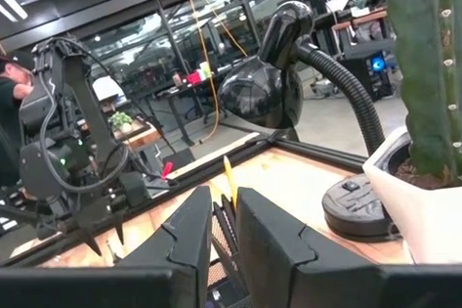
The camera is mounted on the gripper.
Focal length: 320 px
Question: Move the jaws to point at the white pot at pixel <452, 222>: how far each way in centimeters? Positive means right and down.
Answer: [16.3, 6.7]

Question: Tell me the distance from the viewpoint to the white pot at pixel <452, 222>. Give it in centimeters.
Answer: 21.6

